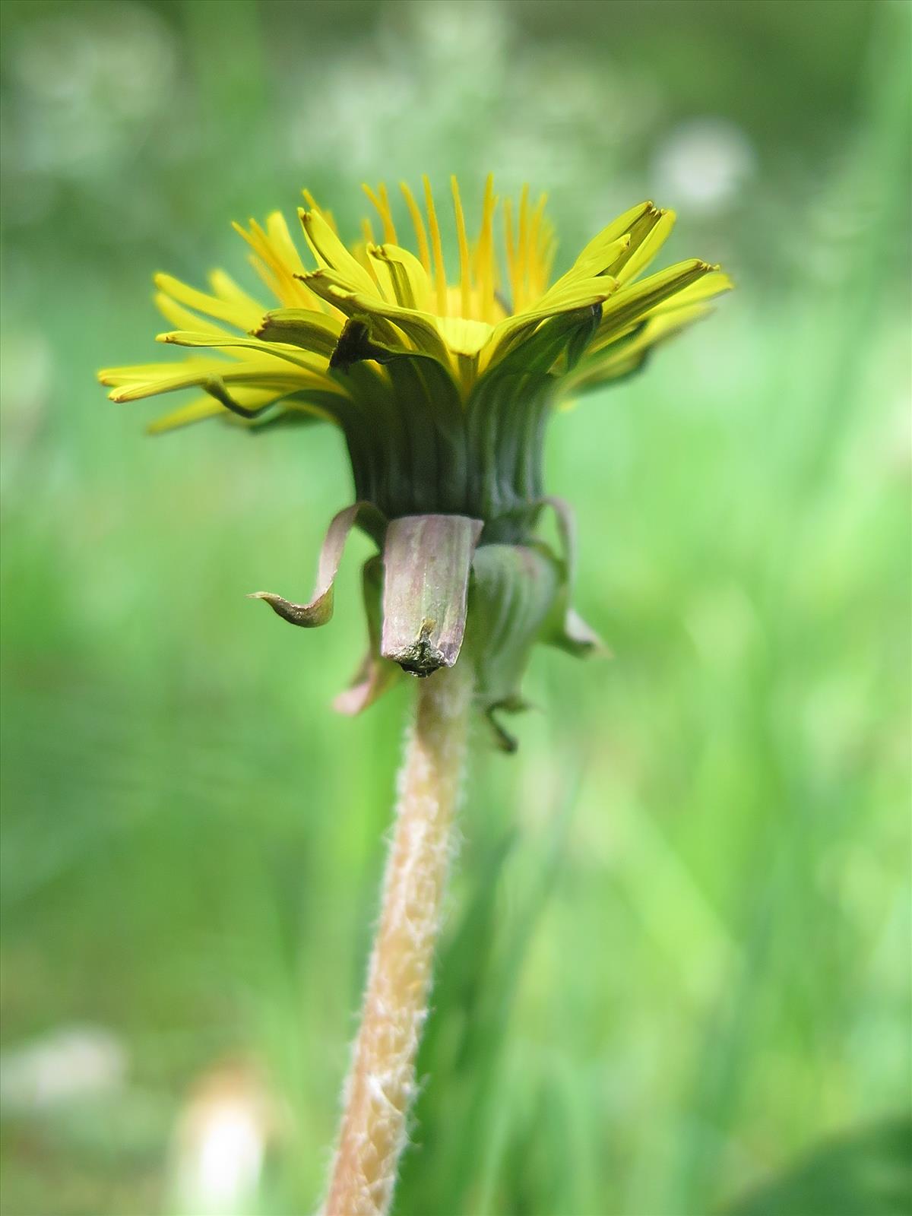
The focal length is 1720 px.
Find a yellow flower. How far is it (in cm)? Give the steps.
Position in the image: (431, 392)
Edge pixels: (100, 372), (703, 314)
Apparent size = √((703 − 100)² + (372 − 314)²) = 606 px
Real size ≈ 3.6 cm
Distance from the camera = focal length × real size ÷ apparent size = 1720 × 3.6 ÷ 606 = 10.2 cm
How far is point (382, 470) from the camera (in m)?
0.104
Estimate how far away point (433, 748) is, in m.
0.104
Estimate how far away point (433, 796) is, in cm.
10.4
